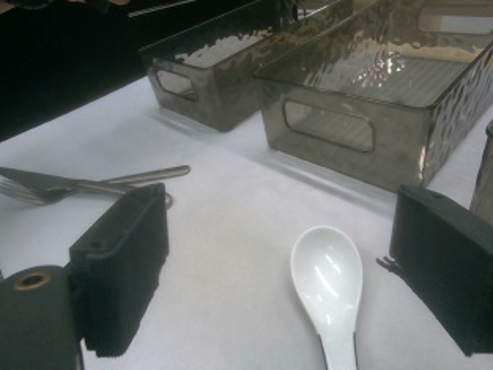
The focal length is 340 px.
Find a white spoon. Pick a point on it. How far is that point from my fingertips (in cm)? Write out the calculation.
Where the fingertips would meet: at (275, 201), depth: about 11.2 cm
White spoon: at (326, 263), depth: about 21.7 cm
Forward = object depth - fingertip depth = 21.7 - 11.2 = 10.5 cm
Right of the fingertips: about 4.1 cm
Down from the fingertips: about 4.6 cm
Total distance = sqrt(forward^2 + right^2 + down^2) = sqrt(10.5^2 + 4.1^2 + 4.6^2) = 12.2 cm
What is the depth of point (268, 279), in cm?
22.6
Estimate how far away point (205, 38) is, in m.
0.49
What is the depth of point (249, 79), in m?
0.38
